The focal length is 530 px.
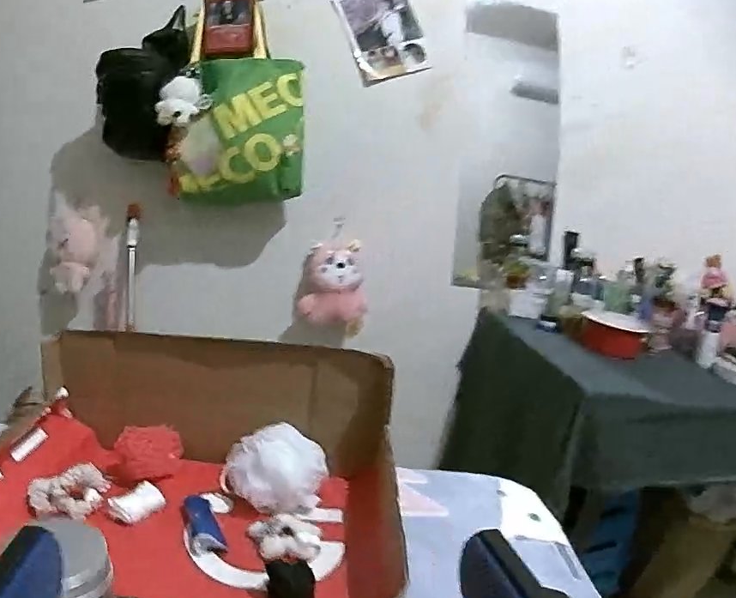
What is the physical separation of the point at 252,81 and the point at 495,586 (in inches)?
50.79

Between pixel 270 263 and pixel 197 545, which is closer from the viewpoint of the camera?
pixel 197 545

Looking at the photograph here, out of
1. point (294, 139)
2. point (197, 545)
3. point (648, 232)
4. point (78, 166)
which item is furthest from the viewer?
point (648, 232)

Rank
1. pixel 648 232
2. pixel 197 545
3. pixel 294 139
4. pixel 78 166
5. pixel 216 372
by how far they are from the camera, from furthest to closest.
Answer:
pixel 648 232 → pixel 78 166 → pixel 294 139 → pixel 216 372 → pixel 197 545

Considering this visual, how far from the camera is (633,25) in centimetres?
142.2

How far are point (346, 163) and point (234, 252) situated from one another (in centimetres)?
40.4

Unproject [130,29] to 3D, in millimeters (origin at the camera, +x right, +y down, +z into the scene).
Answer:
(-642, -834, 1317)

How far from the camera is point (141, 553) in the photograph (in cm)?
35.8

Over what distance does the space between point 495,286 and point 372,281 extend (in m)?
0.356

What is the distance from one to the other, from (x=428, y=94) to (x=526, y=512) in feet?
3.977

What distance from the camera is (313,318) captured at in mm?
1425

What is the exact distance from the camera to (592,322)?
120.4 centimetres

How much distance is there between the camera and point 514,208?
150.1 cm

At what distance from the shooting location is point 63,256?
1.315m

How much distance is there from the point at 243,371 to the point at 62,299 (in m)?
1.222

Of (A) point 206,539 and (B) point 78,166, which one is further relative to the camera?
(B) point 78,166

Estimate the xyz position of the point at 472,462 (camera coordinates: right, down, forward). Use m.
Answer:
(0.293, 0.428, 1.368)

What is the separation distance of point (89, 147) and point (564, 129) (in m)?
1.395

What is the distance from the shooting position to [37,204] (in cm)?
137.9

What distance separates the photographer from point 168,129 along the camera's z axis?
4.032ft

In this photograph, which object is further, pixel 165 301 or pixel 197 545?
pixel 165 301

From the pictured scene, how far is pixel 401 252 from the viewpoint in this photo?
4.922 ft

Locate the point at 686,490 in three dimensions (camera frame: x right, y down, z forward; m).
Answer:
(0.882, 0.449, 1.166)
